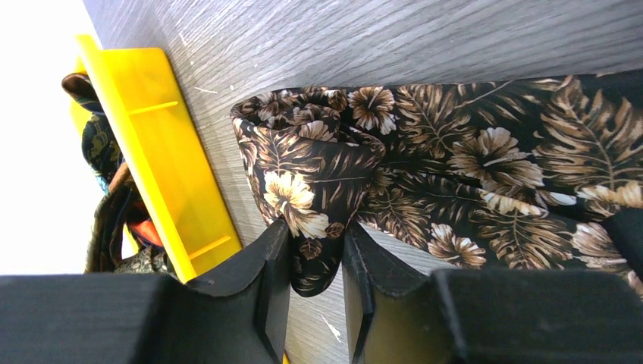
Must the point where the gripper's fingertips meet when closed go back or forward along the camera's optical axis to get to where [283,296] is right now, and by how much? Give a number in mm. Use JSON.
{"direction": "back", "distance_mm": 25}

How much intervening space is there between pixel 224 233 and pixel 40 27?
393 millimetres

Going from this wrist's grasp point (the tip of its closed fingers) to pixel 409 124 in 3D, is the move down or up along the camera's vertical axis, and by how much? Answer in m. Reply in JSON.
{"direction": "up", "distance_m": 0.040}

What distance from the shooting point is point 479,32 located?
0.100 m

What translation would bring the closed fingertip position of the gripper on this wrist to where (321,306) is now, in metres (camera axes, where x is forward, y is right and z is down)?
(0.093, 0.003, 0.073)

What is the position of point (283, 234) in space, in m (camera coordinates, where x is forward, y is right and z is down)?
(0.119, -0.014, 0.018)

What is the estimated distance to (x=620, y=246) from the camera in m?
0.090

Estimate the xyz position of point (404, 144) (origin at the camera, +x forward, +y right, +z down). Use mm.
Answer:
(127, 32, -15)

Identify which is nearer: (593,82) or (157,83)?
(593,82)

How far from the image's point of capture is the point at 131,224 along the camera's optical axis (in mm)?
303

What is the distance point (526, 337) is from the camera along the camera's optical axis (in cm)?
3.0

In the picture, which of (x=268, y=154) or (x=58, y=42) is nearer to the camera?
(x=268, y=154)

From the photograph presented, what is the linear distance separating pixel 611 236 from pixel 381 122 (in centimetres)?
8.1

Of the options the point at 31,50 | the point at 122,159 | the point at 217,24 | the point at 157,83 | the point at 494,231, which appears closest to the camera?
the point at 494,231

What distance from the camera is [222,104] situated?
23.6 cm

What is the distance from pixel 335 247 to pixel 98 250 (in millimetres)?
253

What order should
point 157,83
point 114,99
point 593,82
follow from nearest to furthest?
point 593,82 < point 114,99 < point 157,83

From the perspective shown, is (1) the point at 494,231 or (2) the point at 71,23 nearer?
(1) the point at 494,231

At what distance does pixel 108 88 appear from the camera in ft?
0.759

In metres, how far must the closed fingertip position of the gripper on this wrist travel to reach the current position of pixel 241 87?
0.112

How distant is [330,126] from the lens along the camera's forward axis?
13.2 cm

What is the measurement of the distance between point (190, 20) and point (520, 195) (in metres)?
0.229

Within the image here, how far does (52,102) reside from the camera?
43.3cm

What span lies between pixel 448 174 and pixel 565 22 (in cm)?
5.5

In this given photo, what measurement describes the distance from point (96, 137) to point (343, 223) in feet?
1.293

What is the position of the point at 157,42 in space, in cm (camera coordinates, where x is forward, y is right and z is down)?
(27.9, -14.1, -12.2)

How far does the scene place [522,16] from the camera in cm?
9.1
